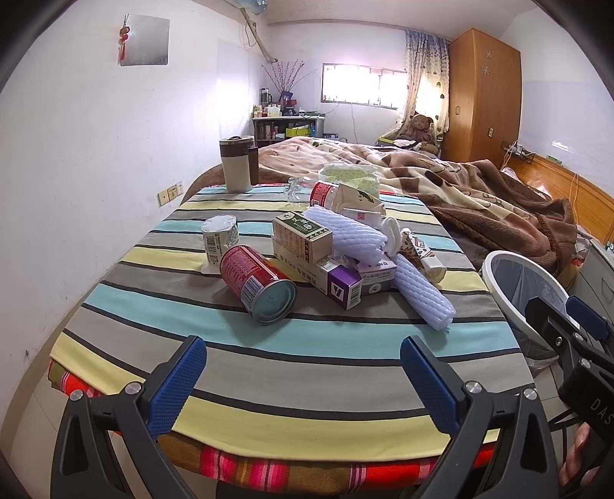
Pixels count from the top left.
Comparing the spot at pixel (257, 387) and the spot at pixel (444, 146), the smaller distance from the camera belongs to the spot at pixel (257, 387).
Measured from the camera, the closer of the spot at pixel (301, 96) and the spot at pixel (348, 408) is the spot at pixel (348, 408).
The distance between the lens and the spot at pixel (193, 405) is 5.9 in.
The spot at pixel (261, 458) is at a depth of 4.8 in.
